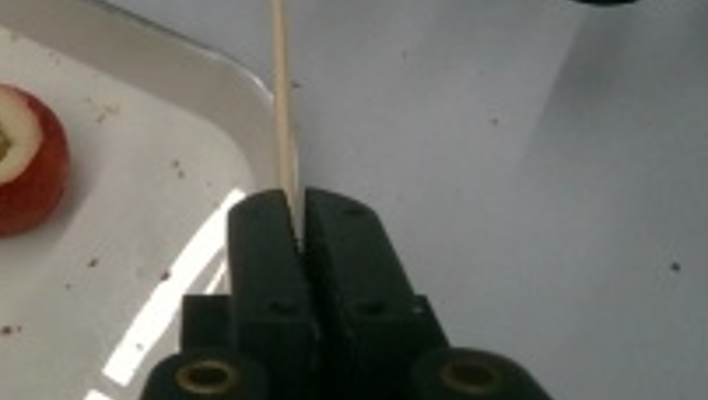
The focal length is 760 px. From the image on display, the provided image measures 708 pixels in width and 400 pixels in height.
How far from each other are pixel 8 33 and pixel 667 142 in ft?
0.498

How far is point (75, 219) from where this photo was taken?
15.7 centimetres

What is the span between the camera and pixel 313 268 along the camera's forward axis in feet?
0.303

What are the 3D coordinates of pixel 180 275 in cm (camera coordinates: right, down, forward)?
(-3.6, 1.6, 15.6)

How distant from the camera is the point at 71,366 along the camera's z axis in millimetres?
146

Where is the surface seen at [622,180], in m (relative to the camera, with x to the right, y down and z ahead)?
(0.056, -0.004, 0.175)

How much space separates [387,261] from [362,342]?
0.014 m

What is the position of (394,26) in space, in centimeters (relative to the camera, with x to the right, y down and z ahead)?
(0.9, -4.1, 18.5)

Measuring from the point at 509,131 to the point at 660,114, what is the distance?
0.109 feet

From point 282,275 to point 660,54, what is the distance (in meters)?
0.135

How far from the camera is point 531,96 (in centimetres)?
18.1

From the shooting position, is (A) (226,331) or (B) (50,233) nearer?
(A) (226,331)

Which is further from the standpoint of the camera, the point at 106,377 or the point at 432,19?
the point at 432,19

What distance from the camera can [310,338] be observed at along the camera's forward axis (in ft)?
0.252

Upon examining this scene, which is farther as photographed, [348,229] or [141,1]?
[141,1]

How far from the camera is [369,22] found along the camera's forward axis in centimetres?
18.5

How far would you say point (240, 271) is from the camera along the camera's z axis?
3.30 inches

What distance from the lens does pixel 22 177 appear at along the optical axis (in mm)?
140

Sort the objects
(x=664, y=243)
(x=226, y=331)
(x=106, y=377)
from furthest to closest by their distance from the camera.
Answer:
(x=664, y=243) > (x=106, y=377) > (x=226, y=331)

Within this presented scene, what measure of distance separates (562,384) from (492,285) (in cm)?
2.3

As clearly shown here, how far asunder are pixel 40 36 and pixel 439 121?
0.095 metres

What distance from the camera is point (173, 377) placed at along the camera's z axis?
0.067 meters

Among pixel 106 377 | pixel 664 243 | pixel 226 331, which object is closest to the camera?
pixel 226 331
